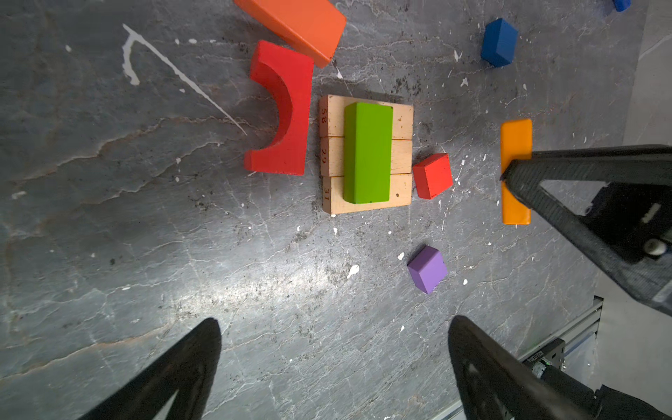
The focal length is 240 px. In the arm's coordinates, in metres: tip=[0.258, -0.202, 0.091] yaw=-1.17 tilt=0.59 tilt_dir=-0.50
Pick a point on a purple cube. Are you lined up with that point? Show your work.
Purple cube: at (428, 268)
Where the gripper would land: (279, 264)
Gap right in the image ≈ 0.132 m
Gap up in the image ≈ -0.023 m
Image right, in the arm's axes = (cos(yaw), sin(yaw)) = (cos(-1.17), sin(-1.17)) = (0.390, -0.921)
Image up, in the arm's axes = (-sin(yaw), cos(yaw)) = (0.921, 0.390)
Move = gap right × image right + gap up × image up = 0.132 × (0.390, -0.921) + (-0.023) × (0.921, 0.390) = (0.030, -0.131) m
Goal = tip + move = (0.258, -0.202) + (0.030, -0.131) = (0.288, -0.333) m
Distance to move = √(0.030² + (-0.131)²) = 0.134 m
Lined up (within 0.02 m)? 0.134 ≥ 0.02, so no
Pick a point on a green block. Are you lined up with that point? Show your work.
Green block: at (366, 152)
Where the gripper would land: (279, 264)
Gap right in the image ≈ 0.051 m
Gap up in the image ≈ 0.072 m
Image right, in the arm's axes = (cos(yaw), sin(yaw)) = (cos(-1.17), sin(-1.17)) = (0.390, -0.921)
Image up, in the arm's axes = (-sin(yaw), cos(yaw)) = (0.921, 0.390)
Move = gap right × image right + gap up × image up = 0.051 × (0.390, -0.921) + 0.072 × (0.921, 0.390) = (0.086, -0.019) m
Goal = tip + move = (0.258, -0.202) + (0.086, -0.019) = (0.344, -0.221) m
Distance to move = √(0.086² + (-0.019)²) = 0.088 m
Lined up (within 0.02 m)? 0.088 ≥ 0.02, so no
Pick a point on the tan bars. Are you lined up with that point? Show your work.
Tan bars: at (401, 120)
Where the gripper would land: (279, 264)
Gap right in the image ≈ 0.093 m
Gap up in the image ≈ 0.096 m
Image right, in the arm's axes = (cos(yaw), sin(yaw)) = (cos(-1.17), sin(-1.17)) = (0.390, -0.921)
Image up, in the arm's axes = (-sin(yaw), cos(yaw)) = (0.921, 0.390)
Move = gap right × image right + gap up × image up = 0.093 × (0.390, -0.921) + 0.096 × (0.921, 0.390) = (0.125, -0.048) m
Goal = tip + move = (0.258, -0.202) + (0.125, -0.048) = (0.383, -0.250) m
Distance to move = √(0.125² + (-0.048)²) = 0.134 m
Lined up (within 0.02 m)? 0.134 ≥ 0.02, so no
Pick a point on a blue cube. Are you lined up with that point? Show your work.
Blue cube: at (499, 43)
Where the gripper would land: (279, 264)
Gap right in the image ≈ 0.208 m
Gap up in the image ≈ 0.171 m
Image right, in the arm's axes = (cos(yaw), sin(yaw)) = (cos(-1.17), sin(-1.17)) = (0.390, -0.921)
Image up, in the arm's axes = (-sin(yaw), cos(yaw)) = (0.921, 0.390)
Move = gap right × image right + gap up × image up = 0.208 × (0.390, -0.921) + 0.171 × (0.921, 0.390) = (0.239, -0.125) m
Goal = tip + move = (0.258, -0.202) + (0.239, -0.125) = (0.497, -0.327) m
Distance to move = √(0.239² + (-0.125)²) = 0.270 m
Lined up (within 0.02 m)? 0.270 ≥ 0.02, so no
